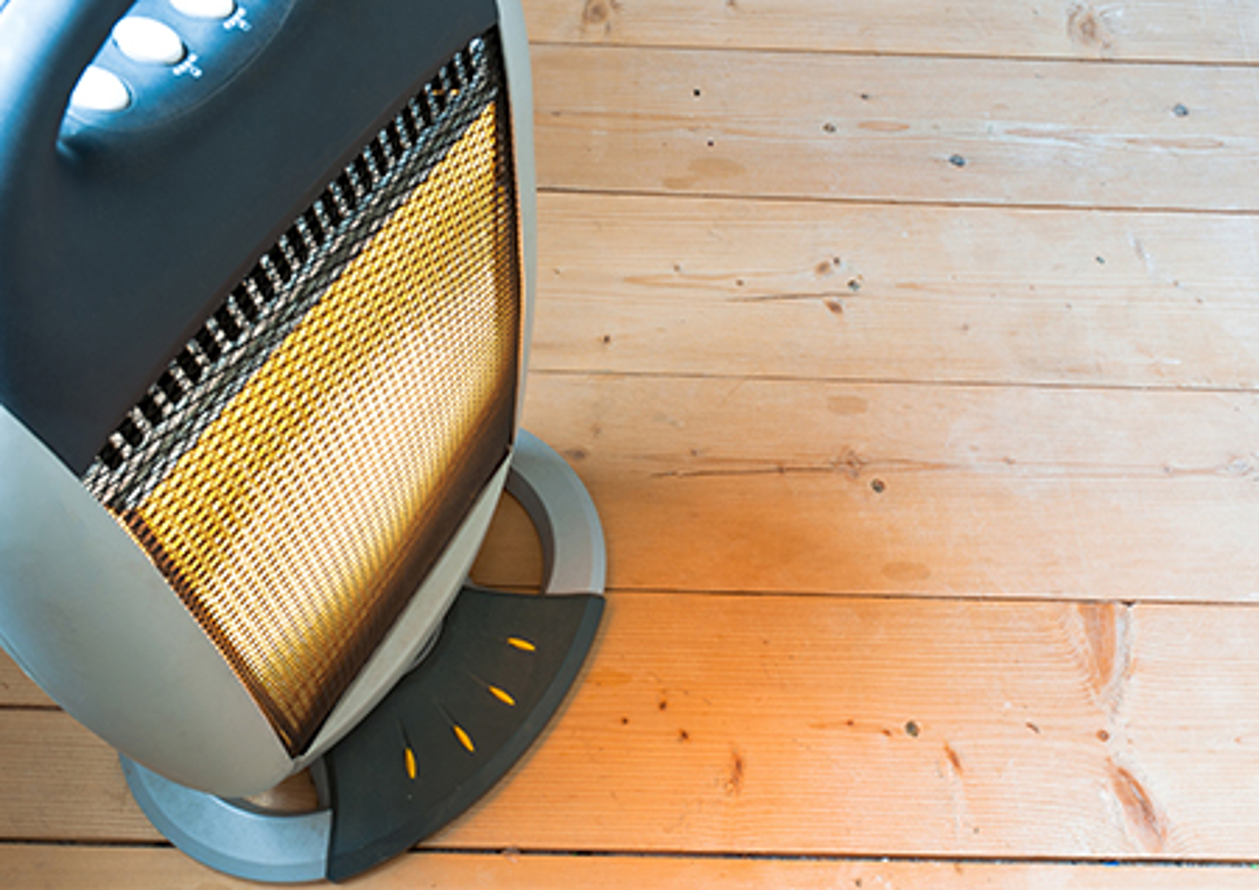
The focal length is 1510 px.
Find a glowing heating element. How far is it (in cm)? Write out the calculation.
Pixel: (351, 443)
Opposite edges: (233, 667), (502, 124)
Size in the image = sqrt((502 - 233)^2 + (667 - 124)^2) = 606 px
Physical size: about 32.0 cm
Depth = focal length * physical size / size in the image = 1510 * 32.0 / 606 = 79.7 cm
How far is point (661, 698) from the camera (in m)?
1.169
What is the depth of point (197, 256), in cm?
64.3
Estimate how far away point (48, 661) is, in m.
0.689
